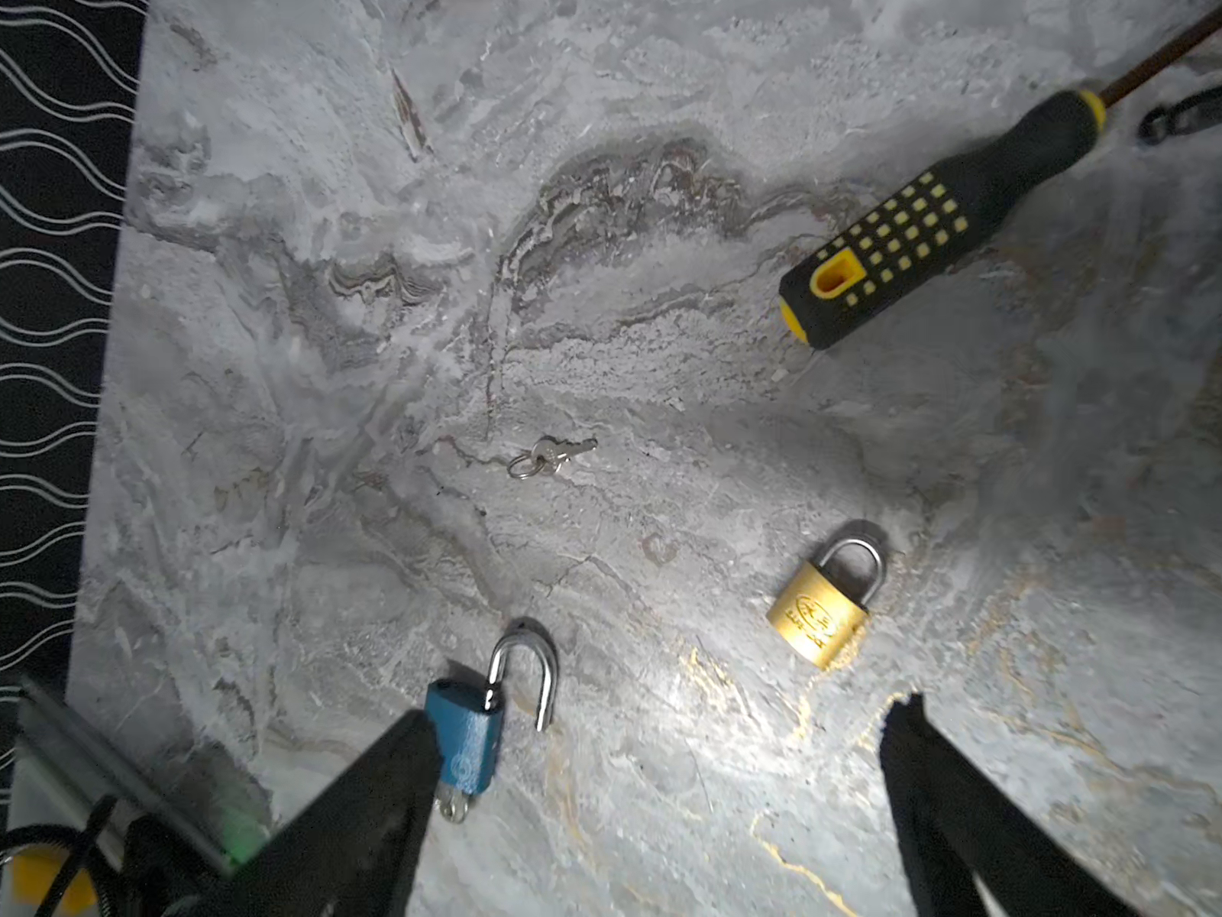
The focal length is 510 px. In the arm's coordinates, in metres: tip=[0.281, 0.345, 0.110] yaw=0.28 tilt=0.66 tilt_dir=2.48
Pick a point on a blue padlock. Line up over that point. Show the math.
Blue padlock: pixel (464, 711)
Going straight down, the gripper lands at: (765, 615)
Offset right in the picture ≈ -0.131 m
Offset up in the picture ≈ -0.050 m
Picture right, in the arm's axes = (cos(yaw), sin(yaw)) = (cos(0.28), sin(0.28)) = (0.961, 0.276)
Picture up, in the arm's axes = (-sin(yaw), cos(yaw)) = (-0.276, 0.961)
Move = offset right · picture right + offset up · picture up = -0.131 · (0.961, 0.276) + (-0.050) · (-0.276, 0.961) = (-0.112, -0.084) m
New position = tip + move = (0.281, 0.345) + (-0.112, -0.084) = (0.169, 0.261) m
Distance to move = √((-0.112)² + (-0.084)²) = 0.140 m
Lined up to begin with (within 0.02 m)? 0.140 ≥ 0.02, so no
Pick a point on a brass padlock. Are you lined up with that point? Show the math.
Brass padlock: pixel (816, 616)
Going straight down, the gripper lands at: (765, 615)
Offset right in the picture ≈ 0.017 m
Offset up in the picture ≈ 0.002 m
Picture right, in the arm's axes = (cos(yaw), sin(yaw)) = (cos(0.28), sin(0.28)) = (0.961, 0.276)
Picture up, in the arm's axes = (-sin(yaw), cos(yaw)) = (-0.276, 0.961)
Move = offset right · picture right + offset up · picture up = 0.017 · (0.961, 0.276) + 0.002 · (-0.276, 0.961) = (0.016, 0.007) m
New position = tip + move = (0.281, 0.345) + (0.016, 0.007) = (0.297, 0.352) m
Distance to move = √(0.016² + 0.007²) = 0.017 m
Lined up (within 0.02 m)? 0.017 < 0.02, so yes
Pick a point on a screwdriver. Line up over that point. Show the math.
Screwdriver: pixel (942, 215)
Going straight down, the gripper lands at: (765, 615)
Offset right in the picture ≈ 0.057 m
Offset up in the picture ≈ 0.114 m
Picture right, in the arm's axes = (cos(yaw), sin(yaw)) = (cos(0.28), sin(0.28)) = (0.961, 0.276)
Picture up, in the arm's axes = (-sin(yaw), cos(yaw)) = (-0.276, 0.961)
Move = offset right · picture right + offset up · picture up = 0.057 · (0.961, 0.276) + 0.114 · (-0.276, 0.961) = (0.023, 0.125) m
New position = tip + move = (0.281, 0.345) + (0.023, 0.125) = (0.304, 0.470) m
Distance to move = √(0.023² + 0.125²) = 0.127 m
Lined up to begin with (within 0.02 m)? 0.127 ≥ 0.02, so no
